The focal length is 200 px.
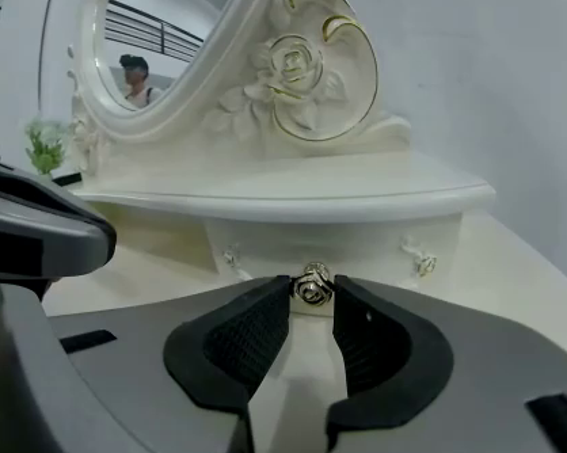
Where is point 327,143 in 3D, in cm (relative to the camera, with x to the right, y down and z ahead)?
(4.3, -8.2, 18.7)

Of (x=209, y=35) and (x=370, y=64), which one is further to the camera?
(x=209, y=35)

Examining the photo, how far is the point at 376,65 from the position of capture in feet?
0.442

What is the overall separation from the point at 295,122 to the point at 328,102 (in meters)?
0.041

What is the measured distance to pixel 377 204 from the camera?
0.276 ft

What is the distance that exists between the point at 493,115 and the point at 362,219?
226 mm

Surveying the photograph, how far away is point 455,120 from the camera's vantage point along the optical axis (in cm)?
15.1

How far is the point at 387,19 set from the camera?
119 mm

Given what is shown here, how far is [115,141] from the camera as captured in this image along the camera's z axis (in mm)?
286

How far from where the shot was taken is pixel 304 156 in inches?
8.00

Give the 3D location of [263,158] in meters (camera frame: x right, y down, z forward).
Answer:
(-0.023, -0.077, 0.224)

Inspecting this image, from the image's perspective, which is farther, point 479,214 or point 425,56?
point 479,214

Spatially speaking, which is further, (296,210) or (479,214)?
(479,214)

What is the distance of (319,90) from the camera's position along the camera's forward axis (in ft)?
0.525

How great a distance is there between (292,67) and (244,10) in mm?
92

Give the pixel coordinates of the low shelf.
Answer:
[301,198]

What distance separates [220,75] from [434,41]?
0.237m

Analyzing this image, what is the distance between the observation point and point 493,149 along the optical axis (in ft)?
0.493
